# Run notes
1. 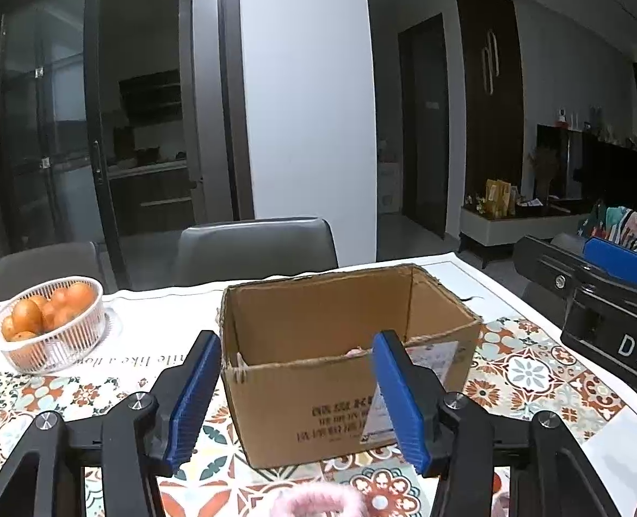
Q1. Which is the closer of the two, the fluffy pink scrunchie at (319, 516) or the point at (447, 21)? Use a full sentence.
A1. In the depth comparison of the fluffy pink scrunchie at (319, 516) and the point at (447, 21), the closer one is the fluffy pink scrunchie at (319, 516).

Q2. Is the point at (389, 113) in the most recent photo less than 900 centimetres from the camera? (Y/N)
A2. Y

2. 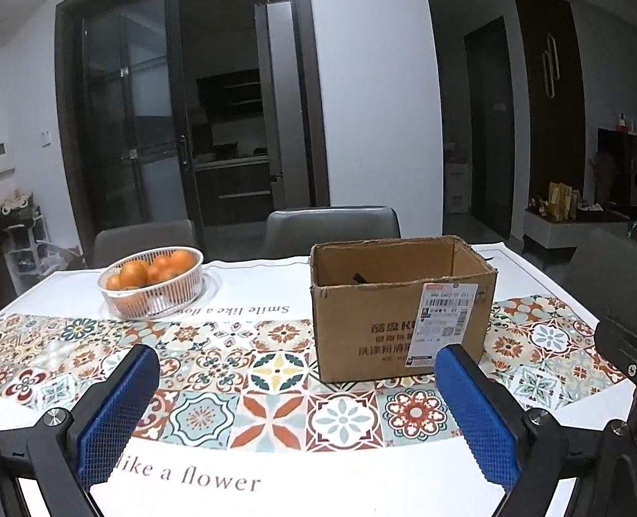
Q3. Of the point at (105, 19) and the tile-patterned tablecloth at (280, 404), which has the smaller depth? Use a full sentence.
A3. In this photo, of the point at (105, 19) and the tile-patterned tablecloth at (280, 404), the one closer to the camera is the tile-patterned tablecloth at (280, 404).

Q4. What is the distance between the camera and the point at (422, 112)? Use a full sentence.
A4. The z-distance from the camera to the point at (422, 112) is 145.7 centimetres.

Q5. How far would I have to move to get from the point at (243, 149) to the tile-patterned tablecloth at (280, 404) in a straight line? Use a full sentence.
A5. The distance separating the point at (243, 149) and the tile-patterned tablecloth at (280, 404) is roughly 364.3 centimetres.

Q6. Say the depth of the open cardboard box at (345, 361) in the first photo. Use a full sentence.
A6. The open cardboard box at (345, 361) in the first photo is at a depth of 25.1 centimetres.

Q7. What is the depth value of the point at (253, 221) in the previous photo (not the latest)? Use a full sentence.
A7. In camera coordinates, the point at (253, 221) in the previous photo (not the latest) has a depth of 77.5 centimetres.

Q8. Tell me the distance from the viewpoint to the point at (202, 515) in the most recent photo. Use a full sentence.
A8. The depth of the point at (202, 515) in the most recent photo is 24.6 centimetres.

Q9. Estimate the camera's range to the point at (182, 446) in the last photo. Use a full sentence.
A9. The distance between the lens and the point at (182, 446) in the last photo is 33.1 centimetres.

